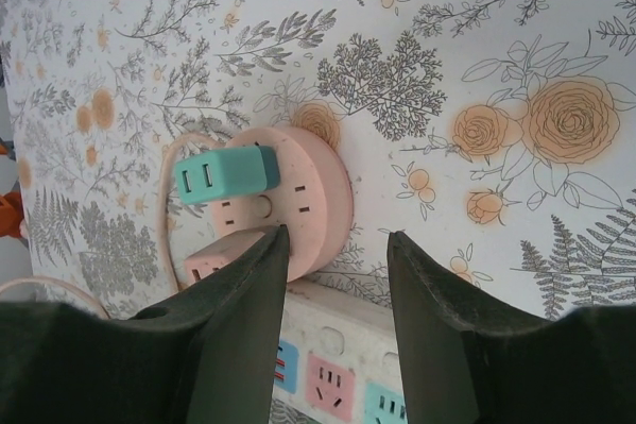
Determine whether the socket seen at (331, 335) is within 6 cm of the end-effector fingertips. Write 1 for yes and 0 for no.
0

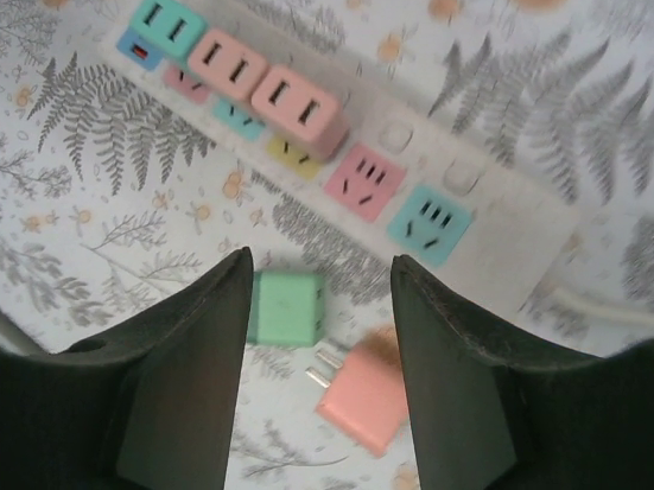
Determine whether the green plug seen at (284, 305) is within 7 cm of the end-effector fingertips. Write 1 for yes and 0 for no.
0

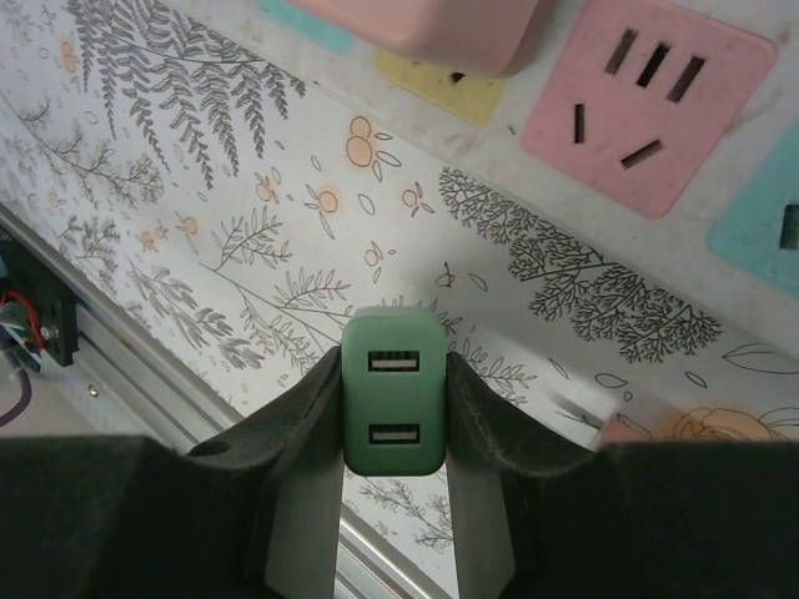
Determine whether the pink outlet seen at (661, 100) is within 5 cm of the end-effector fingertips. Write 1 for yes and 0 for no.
0

